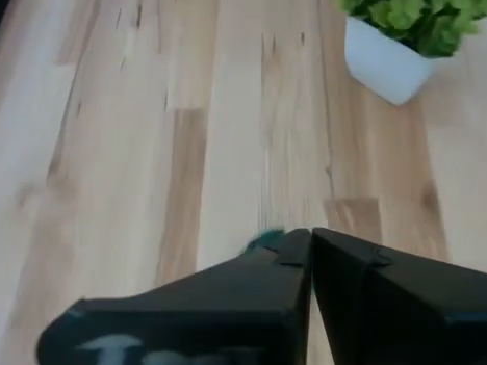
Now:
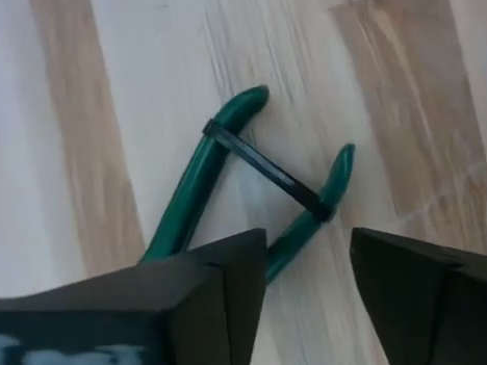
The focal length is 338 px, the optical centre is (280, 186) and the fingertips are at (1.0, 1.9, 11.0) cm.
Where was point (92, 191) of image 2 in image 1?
[171, 264]
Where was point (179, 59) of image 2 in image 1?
[242, 206]
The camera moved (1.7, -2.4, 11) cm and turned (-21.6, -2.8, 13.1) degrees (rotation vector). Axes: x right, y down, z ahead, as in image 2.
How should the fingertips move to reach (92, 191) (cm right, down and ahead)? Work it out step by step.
Match in image 1: (171, 264)
Lens distortion: small
Without the rotation = (171, 264) rotated by (21.6, 2.8, -13.1) degrees = (197, 156)
Disparity in x = 197 - 92 = 105 px
Pixels from centre = 197 - 280 = -83 px
Depth = (focal length * move right - pixels from centre * move ahead) / disparity = (338 * 1.7 - (-83) * 11) / 105 = (574.6 - (-913)) / 105 = 1487.6 / 105 = 14.2 cm
Right of the camera = (x - centre x) * depth / focal length = (92 - 280) * 14.2 / 338 = -7.9 cm
Down from the camera = (y - centre y) * depth / focal length = (191 - 186) * 14.2 / 338 = 0.2 cm
From the fingertips = (right, down, depth) - fingertips = (-7.9, 0.2, 14.2) - (1.0, 1.9, 11.0) = (-8.9, -1.7, 3.2) cm
If I closed now, would that point be between the fingertips? no
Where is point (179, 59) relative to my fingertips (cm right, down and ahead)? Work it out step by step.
Match in image 1: (242, 206)
Lens distortion: small
Without the rotation = (242, 206) rotated by (21.6, 2.8, -13.1) degrees = (248, 83)
Disparity in x = 248 - 179 = 69 px
Pixels from centre = 248 - 280 = -32 px
Depth = (focal length * move right - pixels from centre * move ahead) / disparity = (338 * 1.7 - (-32) * 11) / 69 = (574.6 - (-352)) / 69 = 926.6 / 69 = 13.4 cm
Right of the camera = (x - centre x) * depth / focal length = (179 - 280) * 13.4 / 338 = -4.0 cm
Down from the camera = (y - centre y) * depth / focal length = (59 - 186) * 13.4 / 338 = -5.0 cm
From the fingertips = (right, down, depth) - fingertips = (-4.0, -5.0, 13.4) - (1.0, 1.9, 11.0) = (-5.0, -6.9, 2.4) cm
If I closed now, would that point be between the fingertips? no
